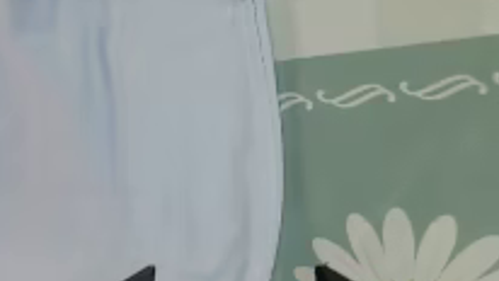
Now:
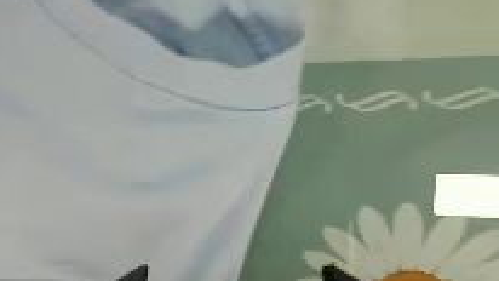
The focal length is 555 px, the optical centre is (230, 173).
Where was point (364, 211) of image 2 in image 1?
[352, 218]
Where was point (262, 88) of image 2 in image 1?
[246, 85]
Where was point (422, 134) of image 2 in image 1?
[403, 130]
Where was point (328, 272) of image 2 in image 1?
on the gripper
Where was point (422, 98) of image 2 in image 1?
[400, 89]
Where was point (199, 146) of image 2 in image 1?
[189, 149]
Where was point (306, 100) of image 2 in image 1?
[288, 97]
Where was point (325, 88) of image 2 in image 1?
[305, 83]
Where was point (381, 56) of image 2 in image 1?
[356, 48]
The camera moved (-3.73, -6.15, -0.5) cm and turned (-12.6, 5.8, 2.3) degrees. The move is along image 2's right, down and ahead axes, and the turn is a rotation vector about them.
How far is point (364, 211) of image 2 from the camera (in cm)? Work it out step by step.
Same point in image 1: (352, 218)
Lens distortion: small
Without the rotation = (352, 218) rotated by (12.6, -5.8, -2.3) degrees = (294, 92)
Shift in y = 92 - 211 = -119 px
Pixels from centre = 92 - 173 = -81 px
Depth = (focal length · move down - pixels from centre · move ahead) / shift = (555 · (-6.15) - (-81) · (-0.5)) / (-119) = (-3413.25 - 40.5) / (-119) = -3453.75 / (-119) = 29.0 cm
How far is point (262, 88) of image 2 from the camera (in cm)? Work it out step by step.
Same point in image 1: (246, 85)
Lens distortion: small
Without the rotation = (246, 85) rotated by (12.6, -5.8, -2.3) degrees = (182, -47)
Shift in y = -47 - 88 = -135 px
Pixels from centre = -47 - 173 = -220 px
Depth = (focal length · move down - pixels from centre · move ahead) / shift = (555 · (-6.15) - (-220) · (-0.5)) / (-135) = (-3413.25 - 110) / (-135) = -3523.25 / (-135) = 26.1 cm
